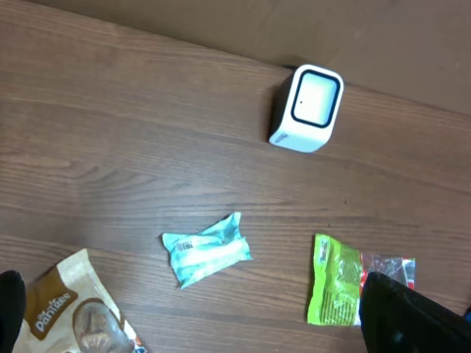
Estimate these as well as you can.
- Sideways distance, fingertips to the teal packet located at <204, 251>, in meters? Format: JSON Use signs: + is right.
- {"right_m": 0.023}
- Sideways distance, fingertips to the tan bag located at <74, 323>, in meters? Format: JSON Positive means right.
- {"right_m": -0.147}
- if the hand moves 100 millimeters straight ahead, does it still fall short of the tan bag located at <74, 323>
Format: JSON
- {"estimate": true}
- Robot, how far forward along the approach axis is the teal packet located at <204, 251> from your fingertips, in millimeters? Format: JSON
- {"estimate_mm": 320}
